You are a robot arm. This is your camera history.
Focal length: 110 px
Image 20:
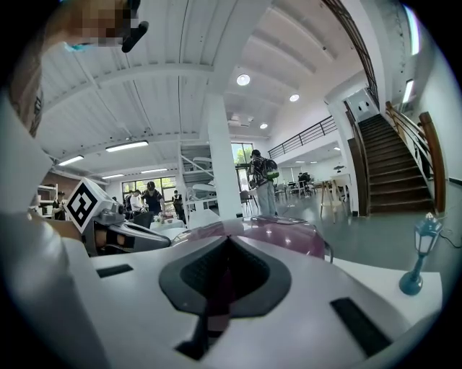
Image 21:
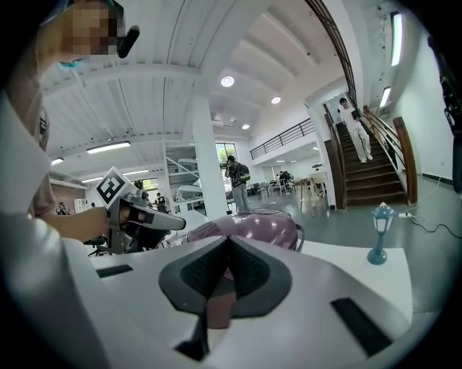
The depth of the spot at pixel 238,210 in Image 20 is 1.40 metres.
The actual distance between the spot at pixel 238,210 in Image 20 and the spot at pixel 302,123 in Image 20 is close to 7.03 metres.
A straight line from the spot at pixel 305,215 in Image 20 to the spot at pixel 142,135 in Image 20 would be 4.68 metres long.
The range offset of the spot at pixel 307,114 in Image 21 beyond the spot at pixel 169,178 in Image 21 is 3.19 metres.
